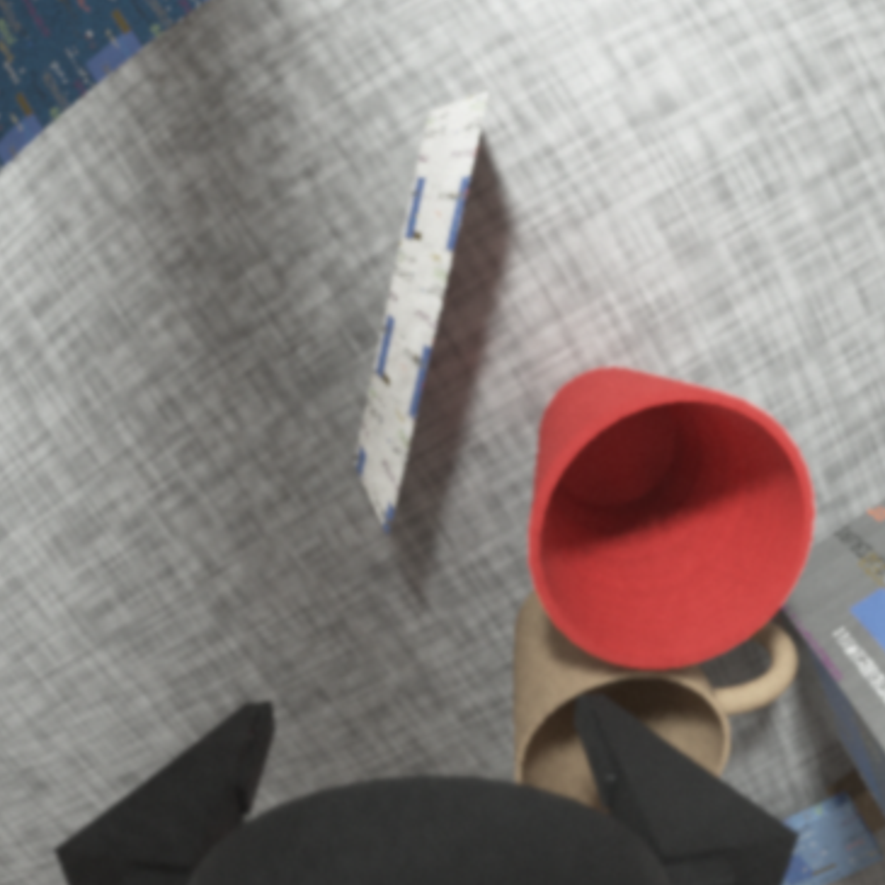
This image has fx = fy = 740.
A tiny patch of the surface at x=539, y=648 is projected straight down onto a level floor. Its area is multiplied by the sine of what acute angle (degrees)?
3
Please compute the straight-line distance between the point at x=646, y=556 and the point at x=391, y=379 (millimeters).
108
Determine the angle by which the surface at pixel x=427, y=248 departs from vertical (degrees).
17
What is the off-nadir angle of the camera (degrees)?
16
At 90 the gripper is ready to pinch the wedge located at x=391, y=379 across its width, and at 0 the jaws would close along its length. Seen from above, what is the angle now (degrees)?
76
